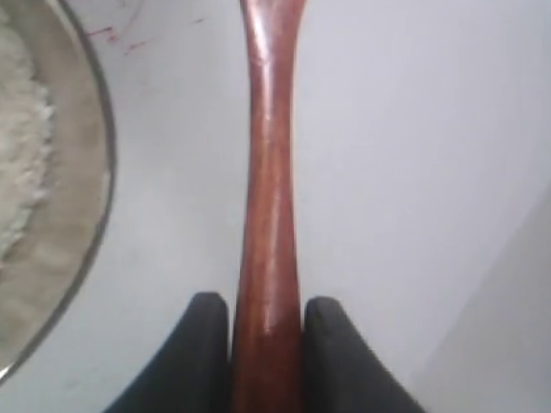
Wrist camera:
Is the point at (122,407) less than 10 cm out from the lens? Yes
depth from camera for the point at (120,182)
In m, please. 0.256 m
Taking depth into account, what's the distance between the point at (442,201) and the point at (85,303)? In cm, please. 30.9 cm
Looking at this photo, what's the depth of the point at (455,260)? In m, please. 0.557 m
